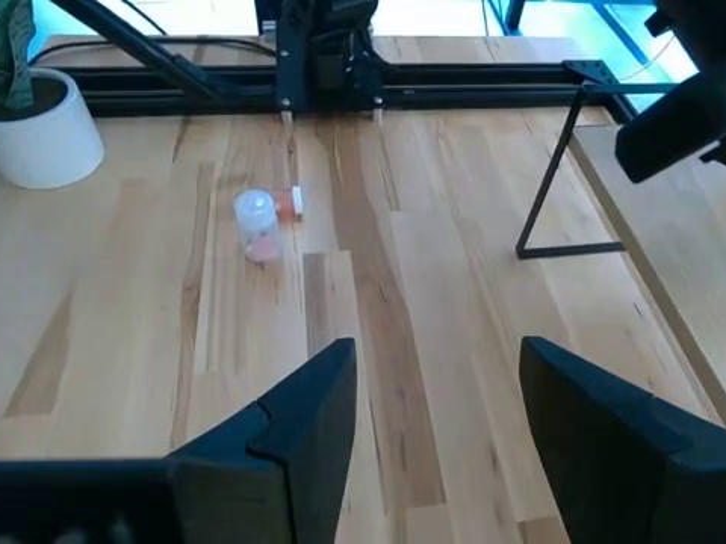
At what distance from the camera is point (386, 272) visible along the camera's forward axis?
45.1 cm

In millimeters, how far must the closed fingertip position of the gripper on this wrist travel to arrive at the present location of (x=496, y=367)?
305

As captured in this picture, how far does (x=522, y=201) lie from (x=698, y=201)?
215mm

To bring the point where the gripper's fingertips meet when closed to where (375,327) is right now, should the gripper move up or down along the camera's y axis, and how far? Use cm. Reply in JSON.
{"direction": "down", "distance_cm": 2.8}

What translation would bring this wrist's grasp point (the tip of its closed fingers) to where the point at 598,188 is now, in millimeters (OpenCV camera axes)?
(141, -76, 213)

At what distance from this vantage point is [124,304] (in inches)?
16.72

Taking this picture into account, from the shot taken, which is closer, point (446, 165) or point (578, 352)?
point (578, 352)

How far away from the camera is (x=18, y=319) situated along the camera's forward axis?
413mm

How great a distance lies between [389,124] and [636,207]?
1.144ft

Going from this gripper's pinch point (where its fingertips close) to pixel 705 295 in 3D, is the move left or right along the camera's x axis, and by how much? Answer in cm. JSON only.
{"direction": "right", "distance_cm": 17.4}

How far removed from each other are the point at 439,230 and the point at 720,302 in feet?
0.871

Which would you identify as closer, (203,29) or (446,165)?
(446,165)

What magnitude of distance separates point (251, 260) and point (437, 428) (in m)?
0.221

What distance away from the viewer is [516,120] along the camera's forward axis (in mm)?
606

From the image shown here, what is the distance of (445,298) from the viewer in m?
0.435

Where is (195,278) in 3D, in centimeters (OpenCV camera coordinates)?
(-14.5, 0.6, 44.2)

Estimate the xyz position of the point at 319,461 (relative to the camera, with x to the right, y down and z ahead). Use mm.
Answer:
(-6, 28, 73)

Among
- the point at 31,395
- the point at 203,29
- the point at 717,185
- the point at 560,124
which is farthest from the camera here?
the point at 203,29

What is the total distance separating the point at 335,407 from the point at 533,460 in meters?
0.317

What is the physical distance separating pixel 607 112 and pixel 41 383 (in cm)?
67.7

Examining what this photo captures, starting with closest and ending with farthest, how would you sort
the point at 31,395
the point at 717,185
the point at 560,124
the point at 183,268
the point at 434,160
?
the point at 717,185, the point at 31,395, the point at 183,268, the point at 434,160, the point at 560,124

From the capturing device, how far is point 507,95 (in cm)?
61.3

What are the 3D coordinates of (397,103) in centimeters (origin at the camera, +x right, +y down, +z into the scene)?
(4.3, -20.8, 60.2)

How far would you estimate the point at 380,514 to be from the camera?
1.069 ft

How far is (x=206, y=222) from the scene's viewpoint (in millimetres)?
485

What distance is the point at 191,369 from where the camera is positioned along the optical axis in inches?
15.30

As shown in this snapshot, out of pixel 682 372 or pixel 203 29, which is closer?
pixel 682 372
